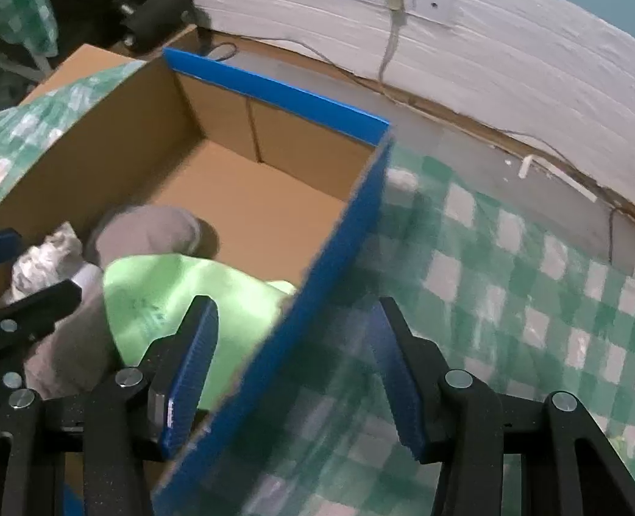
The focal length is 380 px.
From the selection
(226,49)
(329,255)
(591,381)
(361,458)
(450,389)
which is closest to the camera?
(450,389)

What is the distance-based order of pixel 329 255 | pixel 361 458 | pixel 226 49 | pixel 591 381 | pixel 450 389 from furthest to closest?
pixel 226 49 > pixel 591 381 > pixel 361 458 > pixel 329 255 > pixel 450 389

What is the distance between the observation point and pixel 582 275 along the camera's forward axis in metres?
0.292

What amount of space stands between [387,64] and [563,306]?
73.3 cm

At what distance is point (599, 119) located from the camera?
60.9cm

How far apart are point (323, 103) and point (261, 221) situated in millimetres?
126

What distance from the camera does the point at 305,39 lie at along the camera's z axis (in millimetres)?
862

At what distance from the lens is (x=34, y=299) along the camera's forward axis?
0.124 m

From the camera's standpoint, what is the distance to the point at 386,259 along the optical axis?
30.0 cm

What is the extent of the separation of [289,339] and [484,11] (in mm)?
717

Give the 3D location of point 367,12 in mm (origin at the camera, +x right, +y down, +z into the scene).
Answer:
(121, -544, 710)

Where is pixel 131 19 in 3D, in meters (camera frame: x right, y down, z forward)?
(-0.480, -0.609, 0.746)

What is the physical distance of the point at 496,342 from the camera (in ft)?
0.919

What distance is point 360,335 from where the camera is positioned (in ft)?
0.900

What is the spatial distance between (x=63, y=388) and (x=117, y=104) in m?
0.232

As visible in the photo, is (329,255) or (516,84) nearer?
(329,255)

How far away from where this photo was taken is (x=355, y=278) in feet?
0.973

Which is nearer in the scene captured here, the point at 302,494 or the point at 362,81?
the point at 302,494

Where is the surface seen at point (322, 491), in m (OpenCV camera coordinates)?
(0.006, 0.164, 0.226)

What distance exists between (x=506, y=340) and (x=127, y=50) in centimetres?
105.7

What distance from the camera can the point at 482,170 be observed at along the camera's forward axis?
2.637ft

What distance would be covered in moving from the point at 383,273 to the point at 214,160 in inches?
7.86

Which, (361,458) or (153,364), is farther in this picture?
(361,458)
